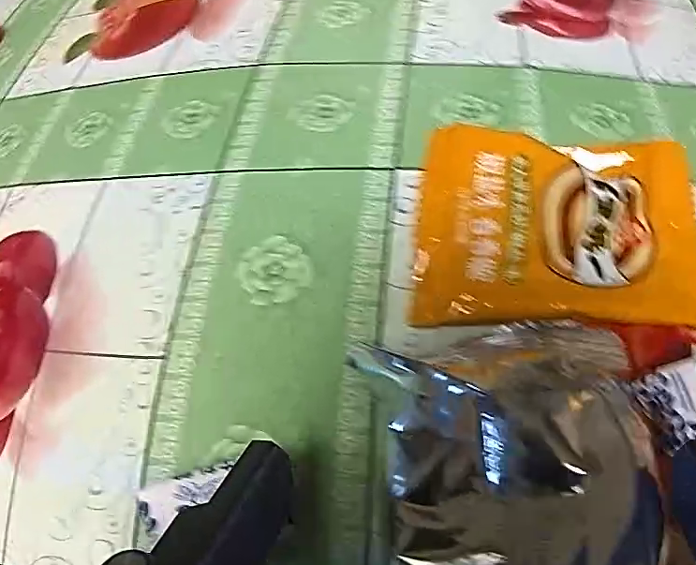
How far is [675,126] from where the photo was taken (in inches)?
7.27

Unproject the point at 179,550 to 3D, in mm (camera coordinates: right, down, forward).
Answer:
(-28, 40, 80)

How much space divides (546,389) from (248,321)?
8.5 cm

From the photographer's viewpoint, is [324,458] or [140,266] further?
[140,266]

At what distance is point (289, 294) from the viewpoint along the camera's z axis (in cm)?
16.4

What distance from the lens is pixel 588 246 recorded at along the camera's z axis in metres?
0.152

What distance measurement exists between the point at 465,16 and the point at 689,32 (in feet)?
0.355

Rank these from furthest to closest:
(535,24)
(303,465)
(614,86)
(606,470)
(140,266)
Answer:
(535,24) → (614,86) → (140,266) → (303,465) → (606,470)

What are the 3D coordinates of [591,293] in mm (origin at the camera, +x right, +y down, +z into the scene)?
(65, 3, 146)

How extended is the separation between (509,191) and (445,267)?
30 millimetres

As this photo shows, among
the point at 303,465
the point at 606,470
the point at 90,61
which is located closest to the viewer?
the point at 606,470

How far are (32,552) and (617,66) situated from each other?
26.8 centimetres

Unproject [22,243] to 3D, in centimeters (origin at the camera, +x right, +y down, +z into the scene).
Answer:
(-12.3, -1.5, 19.1)

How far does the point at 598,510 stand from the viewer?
0.097 m

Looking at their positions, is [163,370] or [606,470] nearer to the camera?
[606,470]

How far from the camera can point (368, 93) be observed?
207mm

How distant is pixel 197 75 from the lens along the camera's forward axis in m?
0.226

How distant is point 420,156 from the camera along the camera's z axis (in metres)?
0.186

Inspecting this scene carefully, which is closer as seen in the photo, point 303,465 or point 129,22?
point 303,465

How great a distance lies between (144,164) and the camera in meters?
0.201

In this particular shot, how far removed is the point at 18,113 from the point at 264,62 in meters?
0.126

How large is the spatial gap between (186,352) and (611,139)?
15.5 cm

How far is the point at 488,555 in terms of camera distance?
0.318 ft
